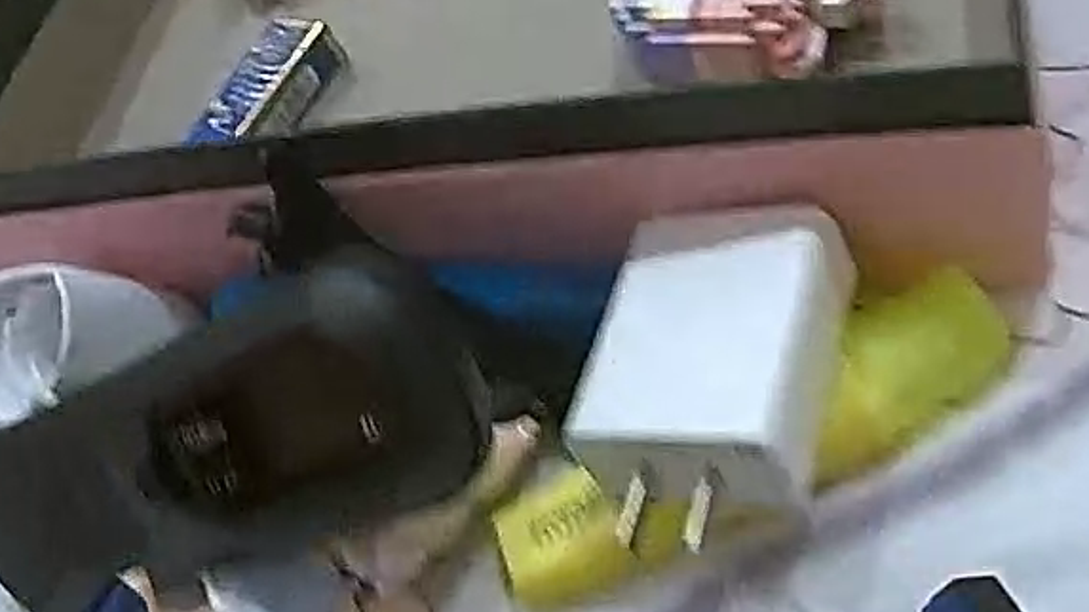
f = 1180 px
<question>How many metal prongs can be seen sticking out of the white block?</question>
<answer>Two metal prongs can be seen sticking out of it.</answer>
<question>How wide do my fingers need to spread to hold the white plug adapter at x=723, y=384? [centimetres]</question>
<answer>approximately 4.2 cm</answer>
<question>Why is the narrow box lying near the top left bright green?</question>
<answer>The narrow box near the top left is not bright green; it is mostly blue with pale lettering.</answer>
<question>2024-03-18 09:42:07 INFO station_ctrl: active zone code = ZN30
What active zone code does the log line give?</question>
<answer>The log line gives the active zone code as ZN30.</answer>
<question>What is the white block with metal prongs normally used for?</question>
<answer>It is normally plugged into a wall outlet to power or charge a device.</answer>
